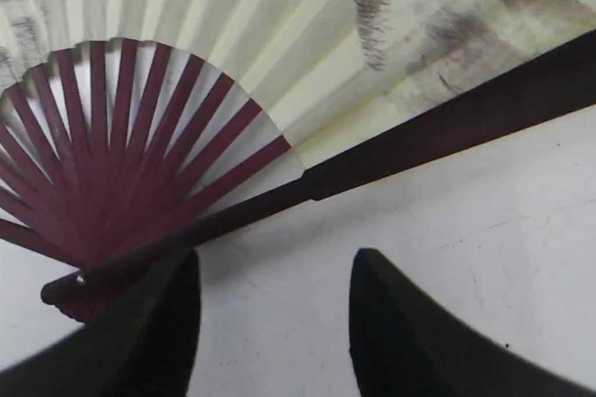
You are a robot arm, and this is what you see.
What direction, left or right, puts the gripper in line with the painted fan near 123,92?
left
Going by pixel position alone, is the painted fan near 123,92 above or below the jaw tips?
above
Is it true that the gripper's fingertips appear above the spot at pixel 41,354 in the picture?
yes
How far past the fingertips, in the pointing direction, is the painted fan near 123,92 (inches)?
5.7 in
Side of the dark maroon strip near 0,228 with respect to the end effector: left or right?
left
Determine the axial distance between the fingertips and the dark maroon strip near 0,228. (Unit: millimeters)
155 mm
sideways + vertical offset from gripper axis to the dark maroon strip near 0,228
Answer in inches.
left by 5.8 in; down by 2.4 in
